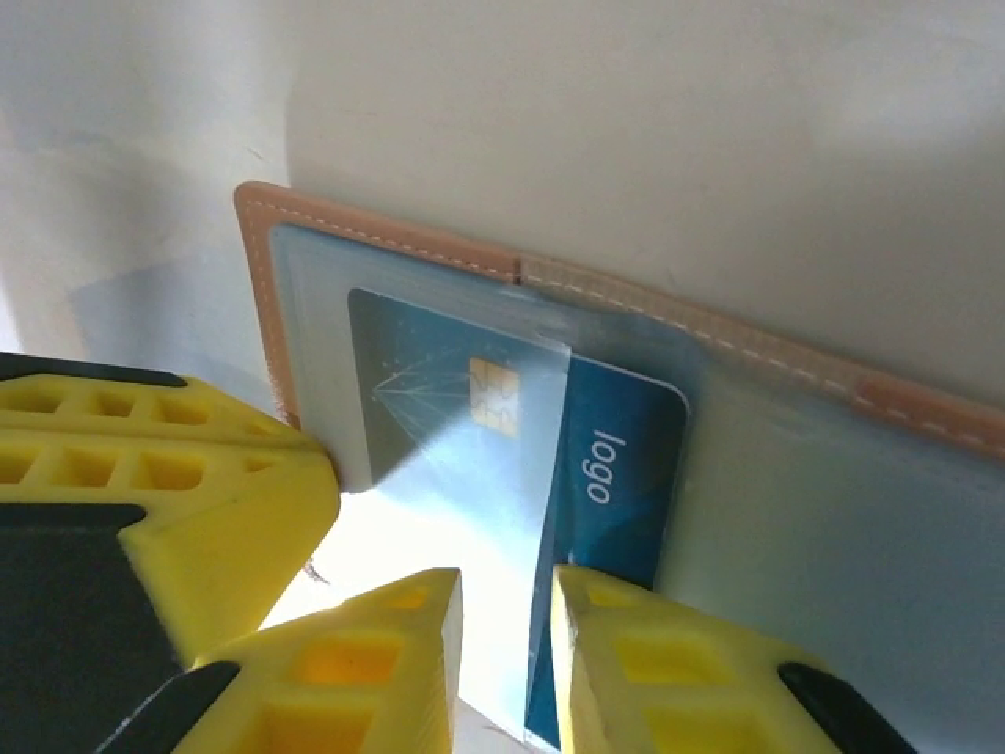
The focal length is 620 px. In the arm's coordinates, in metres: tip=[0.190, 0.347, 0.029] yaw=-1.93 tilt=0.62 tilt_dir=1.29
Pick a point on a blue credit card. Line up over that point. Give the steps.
Blue credit card: at (625, 420)
Spot straight below the gripper: (541, 560)
Offset right in the picture ~ 0.011 m
Offset up in the picture ~ 0.031 m
Picture right, in the arm's axes = (cos(yaw), sin(yaw)) = (cos(-1.93), sin(-1.93)) = (-0.352, -0.936)
Picture up, in the arm's axes = (-sin(yaw), cos(yaw)) = (0.936, -0.352)
Move = offset right * picture right + offset up * picture up = 0.011 * (-0.352, -0.936) + 0.031 * (0.936, -0.352) = (0.025, -0.021) m
Goal = tip + move = (0.190, 0.347) + (0.025, -0.021) = (0.215, 0.326) m
Distance to move = sqrt(0.025**2 + (-0.021)**2) = 0.033 m
Lined up before the move (within 0.02 m)? 0.033 >= 0.02, so no
